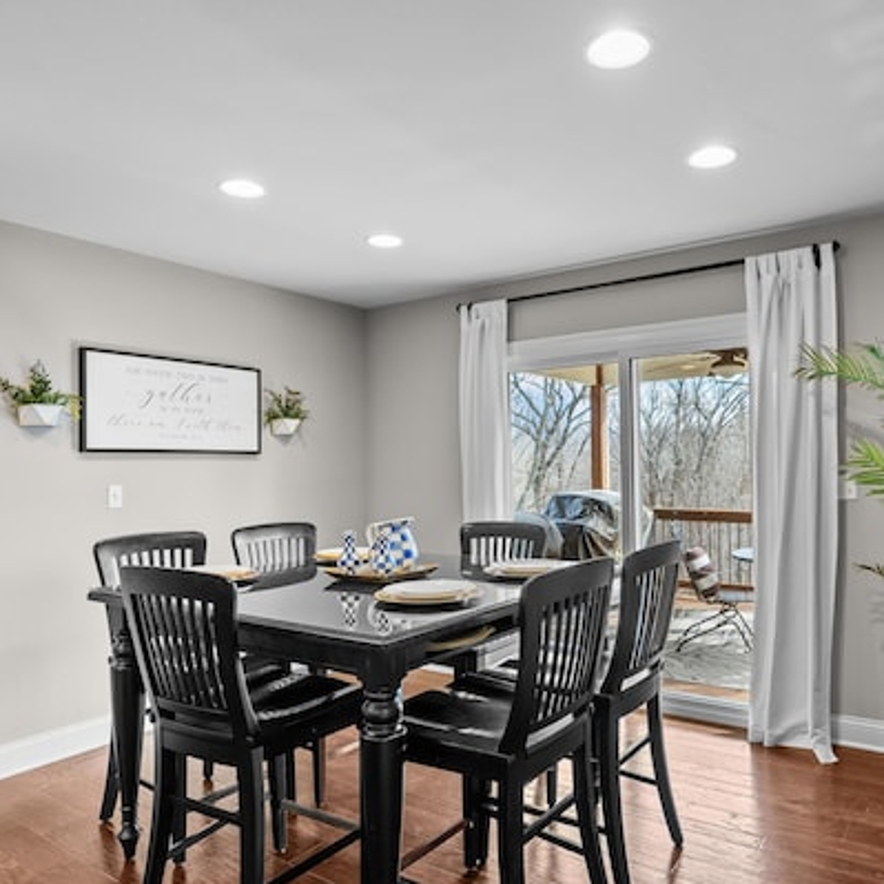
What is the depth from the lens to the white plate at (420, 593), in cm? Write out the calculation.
Opposite edges: (374, 595), (478, 591)
Physical size across the line of sight ≈ 29.8 cm
Size in the image = sqrt((478 - 374)^2 + (595 - 591)^2) = 104 px
Focal length ≈ 770 px
Distance from the camera = focal length * physical size / size in the image = 770 * 29.8 / 104 = 220.6 cm
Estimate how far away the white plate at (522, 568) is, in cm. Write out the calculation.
Opposite edges: (486, 567), (565, 567)
Physical size across the line of sight ≈ 28.3 cm
Size in the image = 565 - 486 = 79 px
Distance from the camera = focal length * physical size / size in the image = 770 * 28.3 / 79 = 275.8 cm
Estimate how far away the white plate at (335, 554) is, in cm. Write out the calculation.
Opposite edges: (315, 556), (370, 552)
Physical size across the line of sight ≈ 21.8 cm
Size in the image = sqrt((370 - 315)^2 + (556 - 552)^2) = 55 px
Distance from the camera = focal length * physical size / size in the image = 770 * 21.8 / 55 = 305.2 cm
